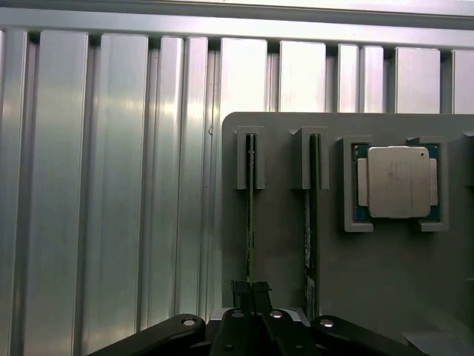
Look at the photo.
is the square silver processor chip at (399, 182) thinner than 20 mm across
A) No
B) Yes

A

how far is it the square silver processor chip at (399, 182) to the grey slotted bracket at (249, 159)
A) 91 mm
B) 45 mm

A

So how far away from us is the ram at (249, 214) in this picture?
A) 523 mm
B) 296 mm
C) 167 mm

C

how far the flat grey plastic holder plate at (282, 245) from the ram at (249, 214)
A) 71 mm
B) 34 mm

B

